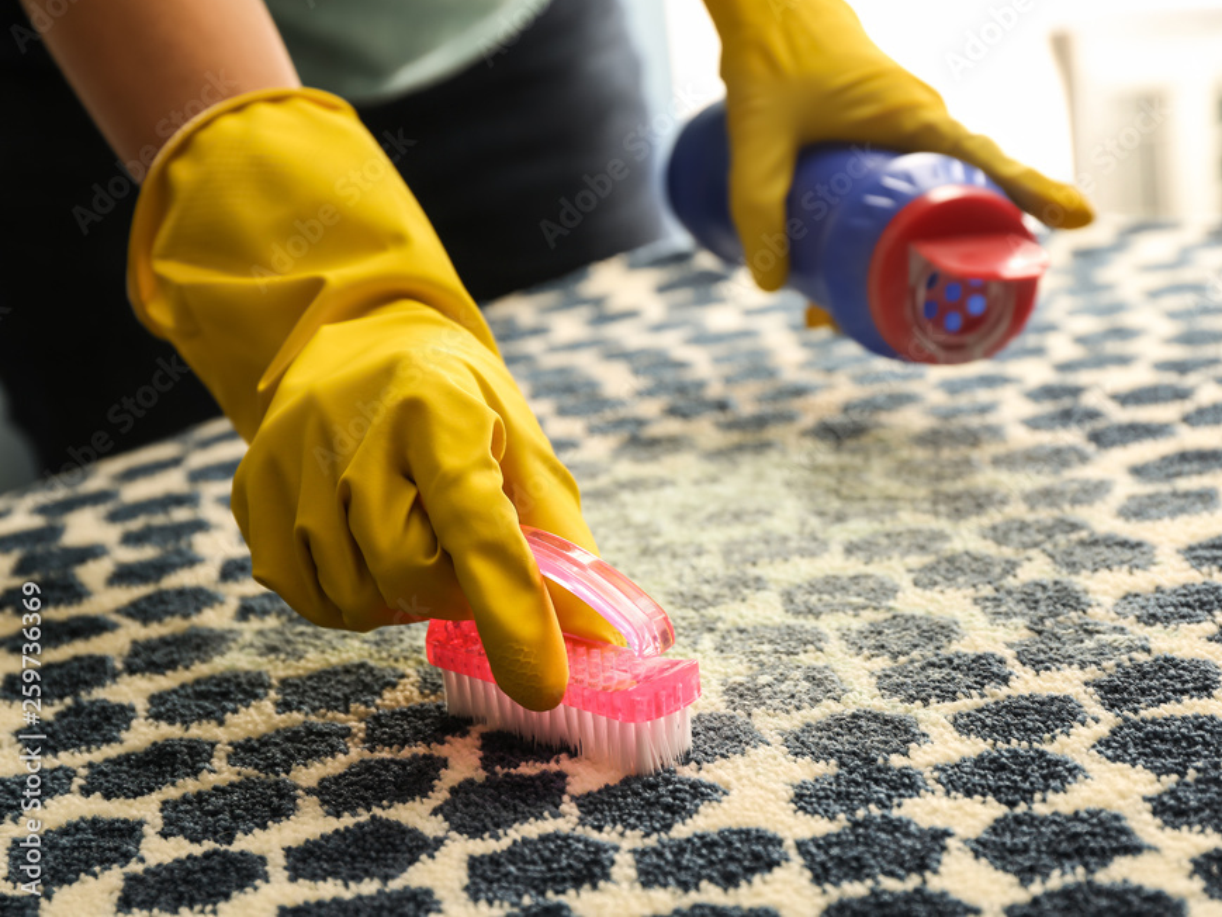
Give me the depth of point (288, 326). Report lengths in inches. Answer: Roughly 31.3 inches.
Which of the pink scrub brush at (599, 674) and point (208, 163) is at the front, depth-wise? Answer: The pink scrub brush at (599, 674).
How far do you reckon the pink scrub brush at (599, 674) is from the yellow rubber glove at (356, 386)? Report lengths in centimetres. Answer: Roughly 14.6 centimetres.
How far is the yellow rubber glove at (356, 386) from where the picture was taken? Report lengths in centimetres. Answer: Roughly 71.6 centimetres.
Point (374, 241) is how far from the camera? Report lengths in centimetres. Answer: Roughly 80.1 centimetres.
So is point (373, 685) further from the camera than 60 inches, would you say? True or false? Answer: False.
